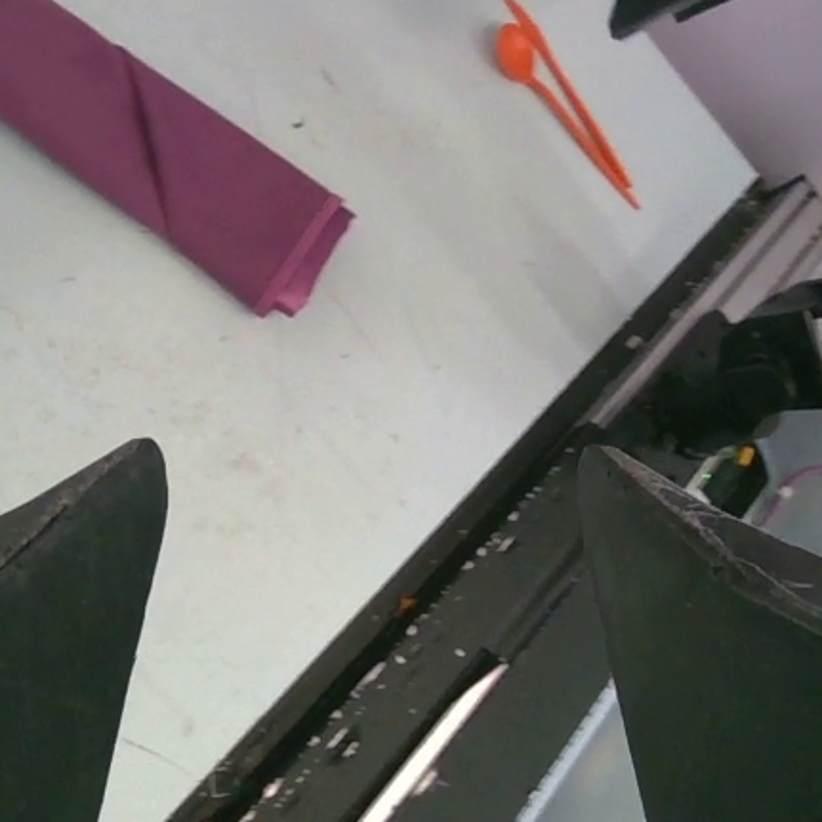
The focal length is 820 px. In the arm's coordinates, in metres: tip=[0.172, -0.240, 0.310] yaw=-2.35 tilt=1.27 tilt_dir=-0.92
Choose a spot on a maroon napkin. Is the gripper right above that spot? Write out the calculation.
Maroon napkin: pixel (254, 222)
Where the gripper would land: (124, 596)
Gap right in the image ~ 0.049 m
Gap up in the image ~ 0.212 m
Image right, in the arm's axes = (cos(yaw), sin(yaw)) = (cos(-2.35), sin(-2.35)) = (-0.703, -0.711)
Image up, in the arm's axes = (-sin(yaw), cos(yaw)) = (0.711, -0.703)
Move = gap right * image right + gap up * image up = 0.049 * (-0.703, -0.711) + 0.212 * (0.711, -0.703) = (0.116, -0.184) m
Goal = tip + move = (0.172, -0.240) + (0.116, -0.184) = (0.288, -0.424) m
Length of the move = sqrt(0.116**2 + (-0.184)**2) = 0.218 m
Lined up (within 0.02 m)? 0.218 >= 0.02, so no
